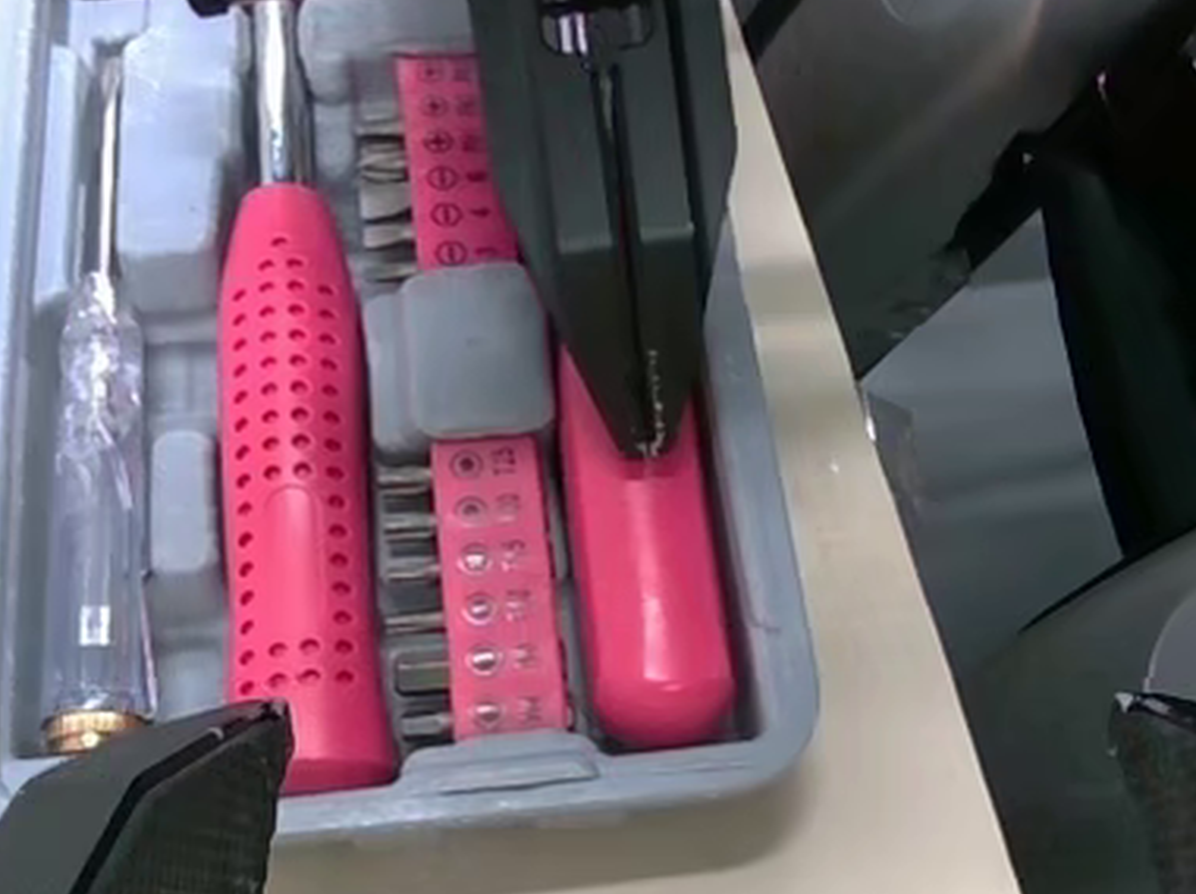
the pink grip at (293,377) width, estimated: 2cm.
